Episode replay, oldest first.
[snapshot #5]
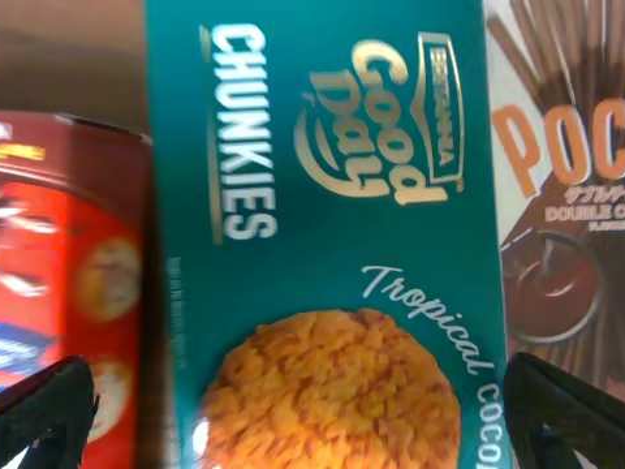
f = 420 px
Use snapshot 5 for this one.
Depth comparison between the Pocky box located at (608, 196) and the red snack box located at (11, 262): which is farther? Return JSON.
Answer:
{"answer": "Pocky box"}
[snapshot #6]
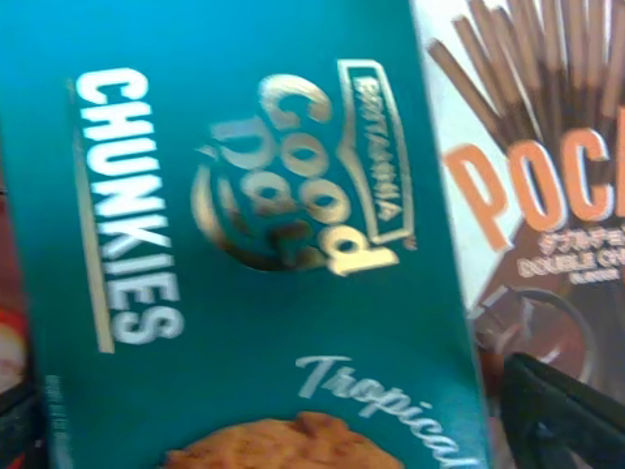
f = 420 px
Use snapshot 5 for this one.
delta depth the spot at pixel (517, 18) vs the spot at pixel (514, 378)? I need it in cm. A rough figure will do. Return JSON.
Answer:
{"answer_cm": 3}
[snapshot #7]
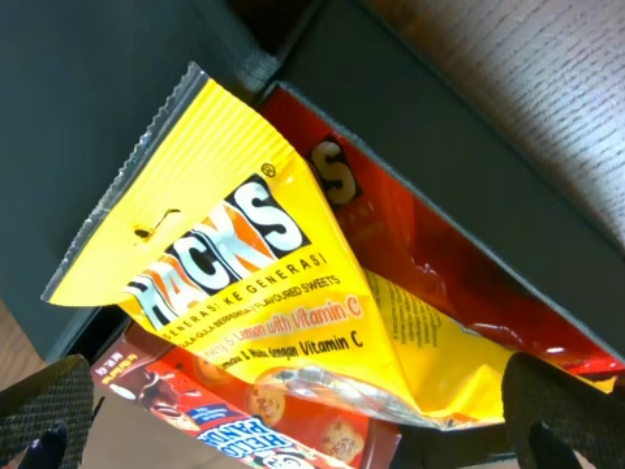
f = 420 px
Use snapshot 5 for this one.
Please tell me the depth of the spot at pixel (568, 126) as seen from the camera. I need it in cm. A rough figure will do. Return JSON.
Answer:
{"answer_cm": 12}
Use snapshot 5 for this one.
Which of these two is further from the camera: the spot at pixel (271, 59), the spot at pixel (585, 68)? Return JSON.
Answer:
{"answer": "spot at pixel (585, 68)"}
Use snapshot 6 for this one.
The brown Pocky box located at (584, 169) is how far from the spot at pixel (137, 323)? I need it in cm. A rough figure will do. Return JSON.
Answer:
{"answer_cm": 10}
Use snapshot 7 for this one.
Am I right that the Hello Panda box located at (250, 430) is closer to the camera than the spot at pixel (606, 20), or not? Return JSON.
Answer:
{"answer": false}
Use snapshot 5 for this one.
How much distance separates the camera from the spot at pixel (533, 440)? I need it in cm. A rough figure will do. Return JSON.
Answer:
{"answer_cm": 8}
